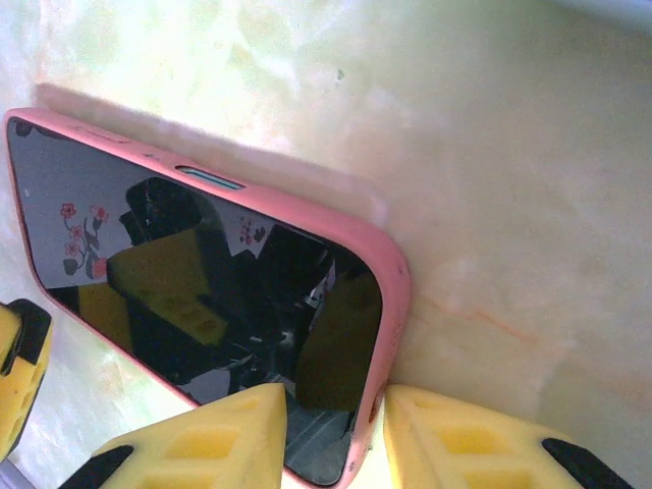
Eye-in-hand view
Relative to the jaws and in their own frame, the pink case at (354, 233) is 0.00 meters to the right, 0.04 meters up and 0.00 meters forward.
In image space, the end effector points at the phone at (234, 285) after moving up.
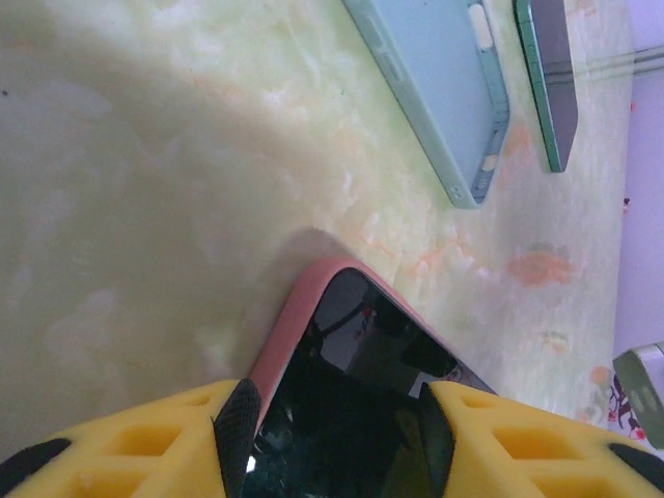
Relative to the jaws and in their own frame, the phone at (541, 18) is 0.12 meters to the right, 0.08 meters up and 0.22 meters forward.
